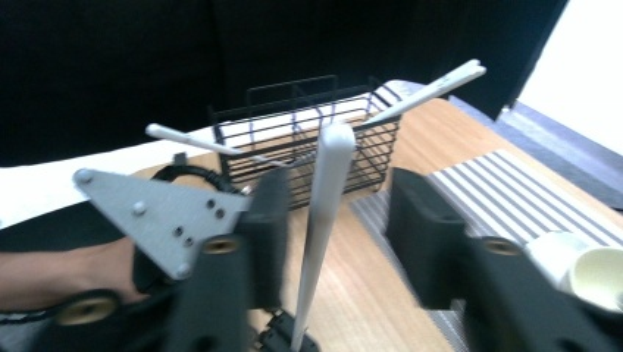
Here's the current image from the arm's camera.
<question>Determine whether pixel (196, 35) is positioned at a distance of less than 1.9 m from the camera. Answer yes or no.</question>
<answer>Yes.</answer>
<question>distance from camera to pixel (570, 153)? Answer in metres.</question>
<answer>About 1.54 m.</answer>
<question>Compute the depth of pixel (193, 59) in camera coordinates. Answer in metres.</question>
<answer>It's 1.10 m away.</answer>
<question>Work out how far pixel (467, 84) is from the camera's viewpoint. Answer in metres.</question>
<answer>About 1.45 m.</answer>
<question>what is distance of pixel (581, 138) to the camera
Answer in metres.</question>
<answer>1.52 m.</answer>
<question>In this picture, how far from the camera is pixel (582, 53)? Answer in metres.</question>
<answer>It's about 1.45 m away.</answer>
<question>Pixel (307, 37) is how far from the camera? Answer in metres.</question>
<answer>It's about 1.24 m away.</answer>
